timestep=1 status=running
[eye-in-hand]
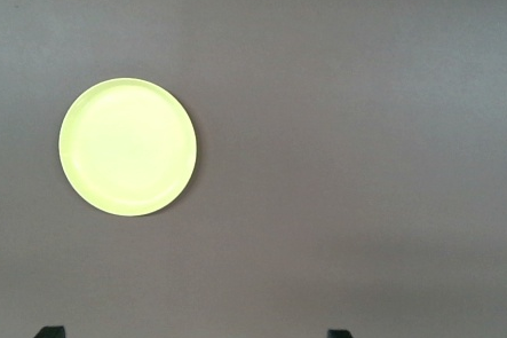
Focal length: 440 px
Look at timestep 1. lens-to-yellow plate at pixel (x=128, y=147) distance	61.0 cm
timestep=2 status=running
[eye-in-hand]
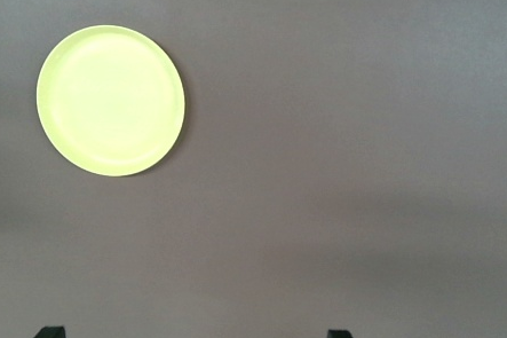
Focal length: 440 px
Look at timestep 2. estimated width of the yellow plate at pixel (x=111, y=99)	18.8 cm
